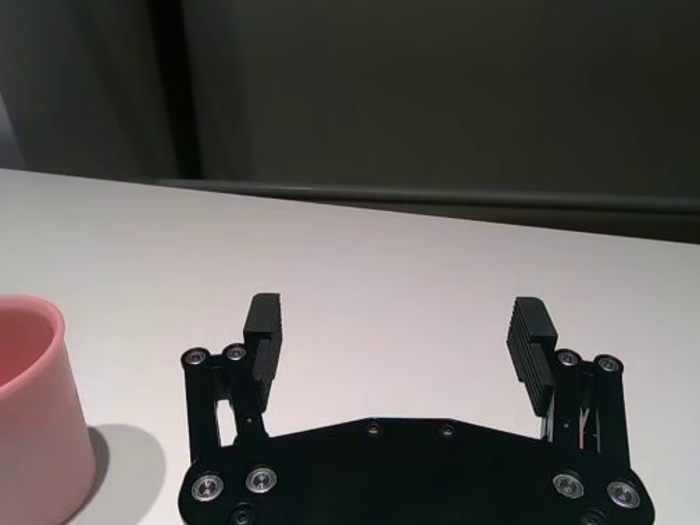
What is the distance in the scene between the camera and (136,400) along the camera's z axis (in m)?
0.29

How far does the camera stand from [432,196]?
0.77 metres

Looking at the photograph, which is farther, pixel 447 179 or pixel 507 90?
pixel 447 179

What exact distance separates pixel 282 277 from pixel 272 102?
0.60m

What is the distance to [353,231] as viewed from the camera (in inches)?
17.41

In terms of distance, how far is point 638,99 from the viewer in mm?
825

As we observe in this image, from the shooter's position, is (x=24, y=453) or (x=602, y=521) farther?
(x=24, y=453)

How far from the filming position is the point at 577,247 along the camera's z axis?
415mm

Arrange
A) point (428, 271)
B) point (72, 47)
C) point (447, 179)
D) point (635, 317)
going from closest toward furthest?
point (635, 317)
point (428, 271)
point (72, 47)
point (447, 179)

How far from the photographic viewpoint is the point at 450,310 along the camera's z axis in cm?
35.4

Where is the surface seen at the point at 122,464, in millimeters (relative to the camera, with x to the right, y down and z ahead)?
(-106, 94, 260)

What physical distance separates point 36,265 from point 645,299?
1.414 feet

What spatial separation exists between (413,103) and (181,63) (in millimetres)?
401

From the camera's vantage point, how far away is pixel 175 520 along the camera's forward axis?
0.775ft

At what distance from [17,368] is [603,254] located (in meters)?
0.38

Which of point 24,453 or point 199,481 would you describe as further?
point 24,453

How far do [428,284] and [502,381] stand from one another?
9.9 centimetres

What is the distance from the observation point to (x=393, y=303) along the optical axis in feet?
1.18

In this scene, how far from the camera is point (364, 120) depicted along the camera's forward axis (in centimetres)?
90.7

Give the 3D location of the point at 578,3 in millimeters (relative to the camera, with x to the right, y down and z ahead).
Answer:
(329, -373, 764)

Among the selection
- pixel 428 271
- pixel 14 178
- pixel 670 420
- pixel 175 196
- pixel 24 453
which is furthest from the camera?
pixel 14 178

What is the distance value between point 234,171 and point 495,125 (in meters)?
0.47

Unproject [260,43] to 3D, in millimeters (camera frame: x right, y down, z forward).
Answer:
(-143, -350, 865)
